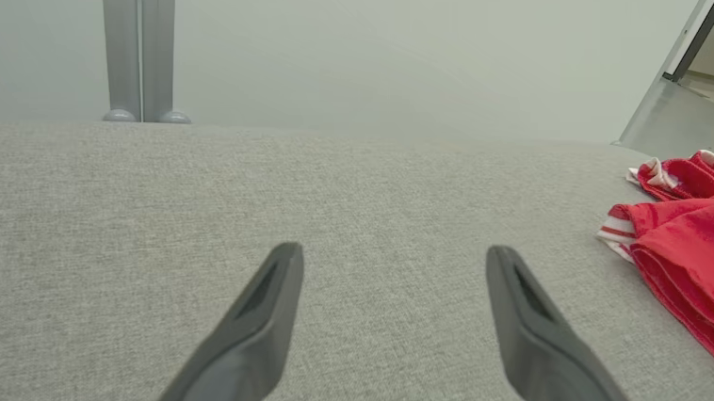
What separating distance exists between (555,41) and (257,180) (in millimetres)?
721

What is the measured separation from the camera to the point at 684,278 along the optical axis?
25.2 cm

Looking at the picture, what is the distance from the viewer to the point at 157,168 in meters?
0.27

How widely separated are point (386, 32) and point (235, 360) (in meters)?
0.67

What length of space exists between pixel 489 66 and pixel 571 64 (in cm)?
19.0

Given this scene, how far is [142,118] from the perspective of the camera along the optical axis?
2.029 feet

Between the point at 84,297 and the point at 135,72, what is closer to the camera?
the point at 84,297

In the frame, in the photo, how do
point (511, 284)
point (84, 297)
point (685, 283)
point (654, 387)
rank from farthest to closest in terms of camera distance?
point (685, 283)
point (654, 387)
point (84, 297)
point (511, 284)

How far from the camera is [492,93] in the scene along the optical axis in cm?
81.9

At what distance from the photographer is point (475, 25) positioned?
2.398 feet

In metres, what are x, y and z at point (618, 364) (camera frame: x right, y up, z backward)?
(0.129, -0.080, -0.211)

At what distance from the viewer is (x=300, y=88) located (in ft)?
2.23

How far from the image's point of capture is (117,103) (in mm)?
598

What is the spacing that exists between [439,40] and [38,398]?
0.70 m

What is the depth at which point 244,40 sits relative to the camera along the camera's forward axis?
0.61m

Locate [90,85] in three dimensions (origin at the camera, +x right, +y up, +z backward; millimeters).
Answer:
(-322, 140, -576)

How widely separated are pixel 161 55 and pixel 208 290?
48.4cm

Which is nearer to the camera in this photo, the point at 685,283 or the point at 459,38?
the point at 685,283

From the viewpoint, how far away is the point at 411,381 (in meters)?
0.18

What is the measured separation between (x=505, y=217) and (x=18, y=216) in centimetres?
27.1

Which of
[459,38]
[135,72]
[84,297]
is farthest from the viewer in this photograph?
[459,38]

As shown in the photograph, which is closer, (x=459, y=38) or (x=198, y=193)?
(x=198, y=193)

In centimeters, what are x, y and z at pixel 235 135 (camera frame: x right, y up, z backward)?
(-8.7, 4.7, -33.9)
